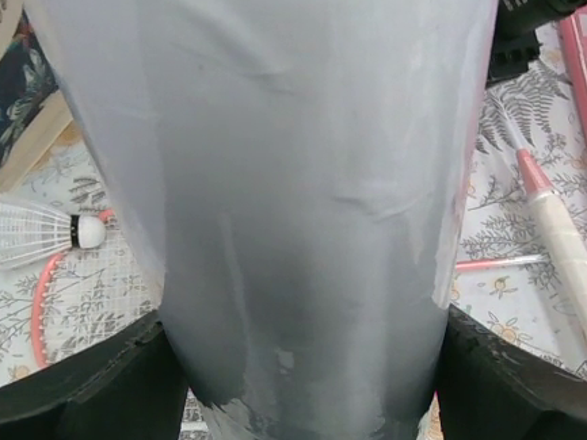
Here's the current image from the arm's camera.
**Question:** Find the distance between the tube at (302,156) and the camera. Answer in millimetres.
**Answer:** It's about 65 mm away.

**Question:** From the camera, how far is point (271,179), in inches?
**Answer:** Approximately 2.6 in.

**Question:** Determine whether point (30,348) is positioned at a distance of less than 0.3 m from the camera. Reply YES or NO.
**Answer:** NO.

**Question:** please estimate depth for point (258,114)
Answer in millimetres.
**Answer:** It's roughly 62 mm from the lens.

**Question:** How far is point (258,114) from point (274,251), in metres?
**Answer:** They're about 0.021 m apart.

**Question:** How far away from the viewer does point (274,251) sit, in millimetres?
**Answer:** Depth: 75 mm.

